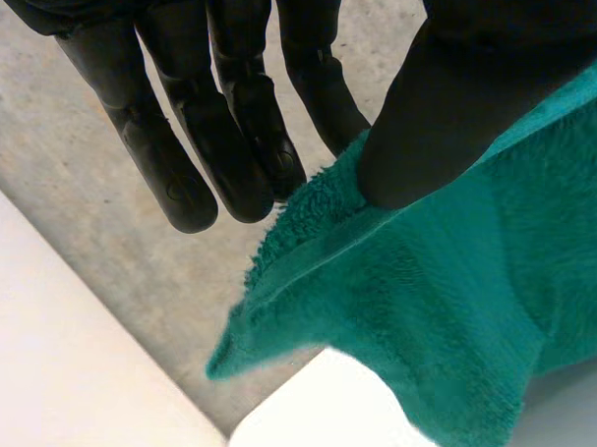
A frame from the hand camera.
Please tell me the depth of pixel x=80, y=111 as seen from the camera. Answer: roughly 65.9 cm
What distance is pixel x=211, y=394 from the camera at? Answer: roughly 72.0 cm
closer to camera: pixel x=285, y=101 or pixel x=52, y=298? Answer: pixel x=52, y=298
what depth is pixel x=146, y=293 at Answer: roughly 69.2 cm
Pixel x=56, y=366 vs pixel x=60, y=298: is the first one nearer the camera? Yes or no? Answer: yes
